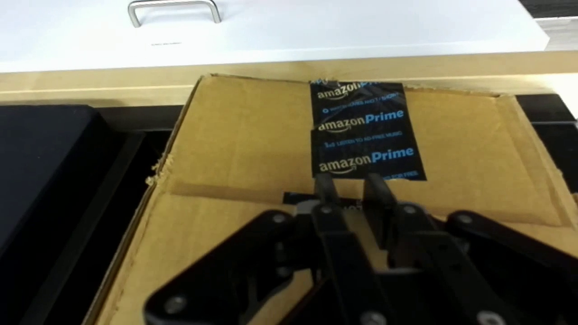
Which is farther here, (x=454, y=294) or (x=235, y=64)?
(x=235, y=64)

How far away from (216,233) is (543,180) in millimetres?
193

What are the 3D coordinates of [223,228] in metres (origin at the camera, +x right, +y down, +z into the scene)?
(-0.035, 0.034, 0.174)

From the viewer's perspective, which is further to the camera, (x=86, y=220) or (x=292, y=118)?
(x=86, y=220)

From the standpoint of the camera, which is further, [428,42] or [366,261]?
[428,42]

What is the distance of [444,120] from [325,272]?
17.6cm

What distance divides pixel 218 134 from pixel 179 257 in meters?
0.090

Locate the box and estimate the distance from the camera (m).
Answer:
(253,140), 0.221 m

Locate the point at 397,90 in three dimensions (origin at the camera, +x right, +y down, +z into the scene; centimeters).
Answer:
(7.9, -5.4, 24.5)

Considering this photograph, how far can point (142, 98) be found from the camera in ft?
1.116

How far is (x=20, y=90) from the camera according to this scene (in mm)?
343

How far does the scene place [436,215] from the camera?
185 millimetres

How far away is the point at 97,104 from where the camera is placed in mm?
346

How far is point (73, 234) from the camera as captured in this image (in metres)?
0.258

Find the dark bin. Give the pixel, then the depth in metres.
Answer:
(38, 158), 0.264 metres

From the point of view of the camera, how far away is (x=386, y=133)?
22.2 cm

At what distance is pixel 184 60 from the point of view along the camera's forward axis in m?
0.359

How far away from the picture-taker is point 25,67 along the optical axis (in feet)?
1.222

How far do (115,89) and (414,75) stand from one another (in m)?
0.288
